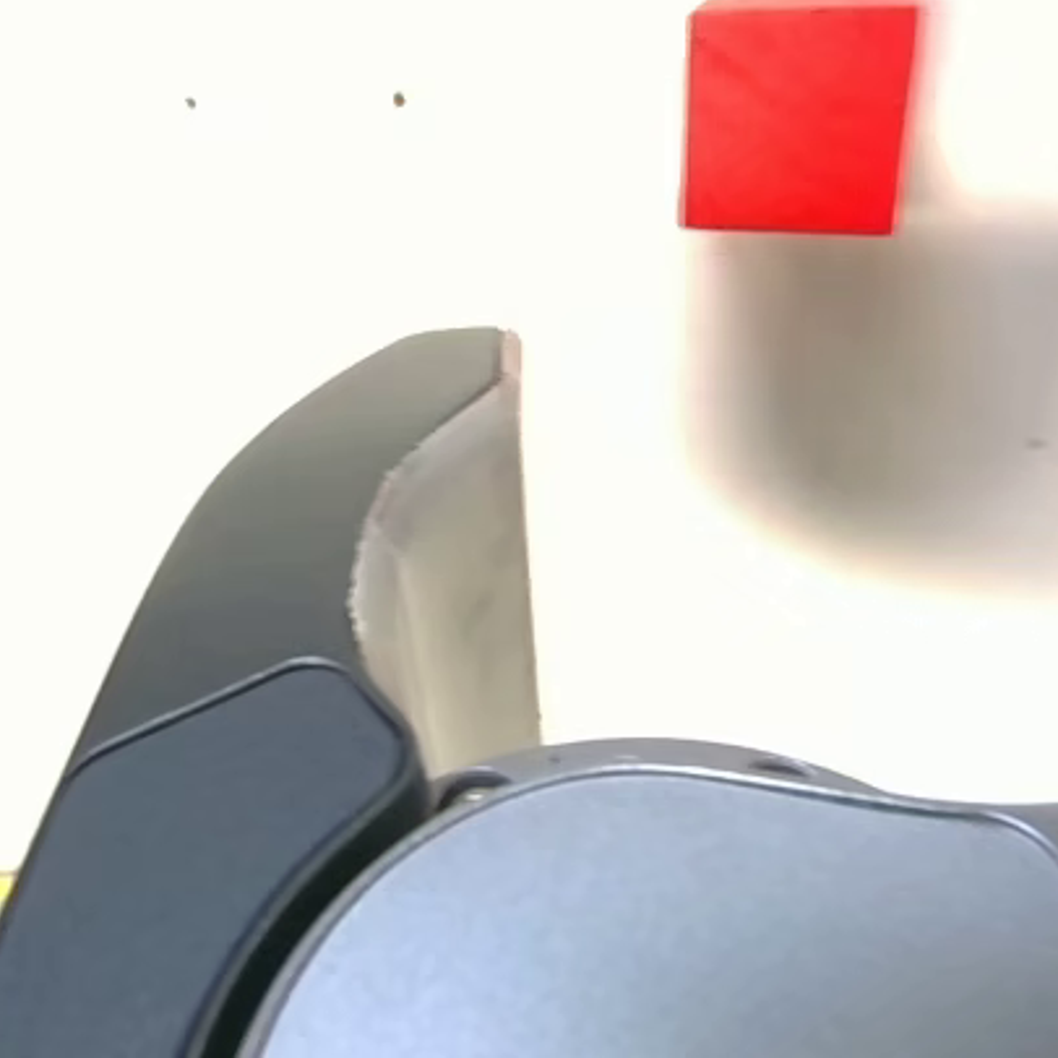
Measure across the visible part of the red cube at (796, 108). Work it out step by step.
Real size ≈ 4.0 cm
Edges: (686, 105), (913, 113)
Size in pixels = √((913 - 686)² + (113 - 105)²) = 227 px
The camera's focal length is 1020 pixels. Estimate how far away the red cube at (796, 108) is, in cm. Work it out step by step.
Depth = focal length · real size / size in pixels = 1020 · 4.0 / 227 = 18.0 cm
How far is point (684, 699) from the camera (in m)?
0.310
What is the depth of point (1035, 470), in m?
0.245
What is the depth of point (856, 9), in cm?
17.5
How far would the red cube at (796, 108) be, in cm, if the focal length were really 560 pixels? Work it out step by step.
Depth = focal length · real size / size in pixels = 560 · 4.0 / 227 = 9.9 cm
